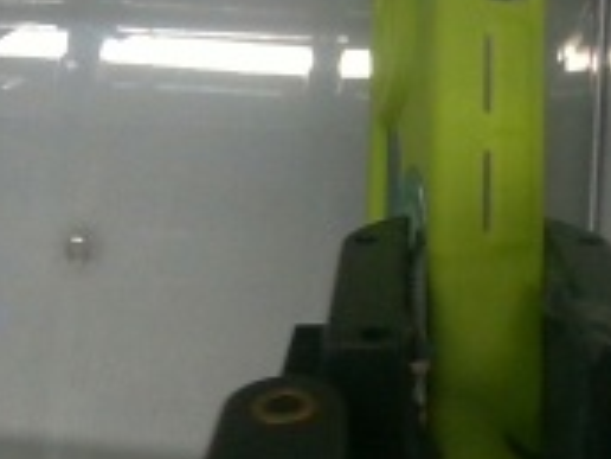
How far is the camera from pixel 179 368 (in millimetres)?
175

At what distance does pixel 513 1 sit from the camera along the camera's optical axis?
0.277ft

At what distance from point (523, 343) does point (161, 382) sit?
0.108 meters

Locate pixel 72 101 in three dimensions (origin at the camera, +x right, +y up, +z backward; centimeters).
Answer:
(-5.2, 2.9, -18.4)

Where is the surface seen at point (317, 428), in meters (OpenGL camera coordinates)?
(0.001, -0.018, -0.069)

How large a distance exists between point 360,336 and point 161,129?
0.113 m

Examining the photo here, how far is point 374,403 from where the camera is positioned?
0.076m

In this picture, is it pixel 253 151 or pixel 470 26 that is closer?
pixel 470 26

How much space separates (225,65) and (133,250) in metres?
0.046

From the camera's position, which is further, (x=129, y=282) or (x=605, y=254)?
(x=129, y=282)

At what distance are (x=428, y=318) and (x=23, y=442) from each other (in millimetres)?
126

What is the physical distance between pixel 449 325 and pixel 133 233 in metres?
0.109

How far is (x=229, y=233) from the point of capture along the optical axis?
17.5 cm

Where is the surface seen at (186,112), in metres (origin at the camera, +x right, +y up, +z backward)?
(-0.026, 0.026, -0.179)

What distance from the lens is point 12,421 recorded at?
0.181 meters

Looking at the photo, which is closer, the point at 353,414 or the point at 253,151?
the point at 353,414

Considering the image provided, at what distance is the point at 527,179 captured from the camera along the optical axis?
8.5 centimetres

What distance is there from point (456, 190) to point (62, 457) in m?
0.129

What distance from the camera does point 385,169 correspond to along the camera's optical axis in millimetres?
162

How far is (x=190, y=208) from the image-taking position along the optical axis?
0.581 feet

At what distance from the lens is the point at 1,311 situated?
18.3cm
